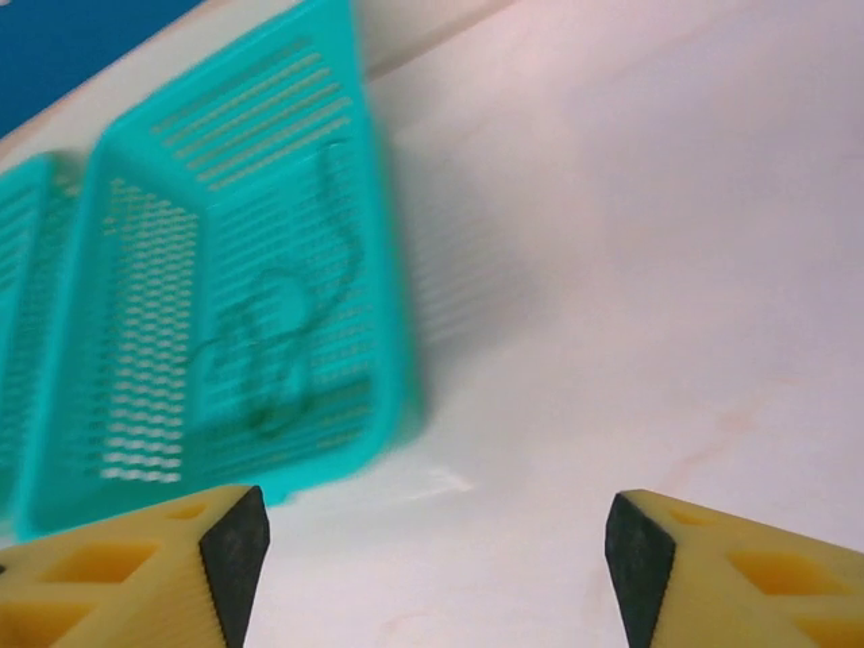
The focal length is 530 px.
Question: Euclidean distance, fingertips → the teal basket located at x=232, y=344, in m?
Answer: roughly 0.37 m

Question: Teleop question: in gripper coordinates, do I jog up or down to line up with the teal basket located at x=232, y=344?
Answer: down

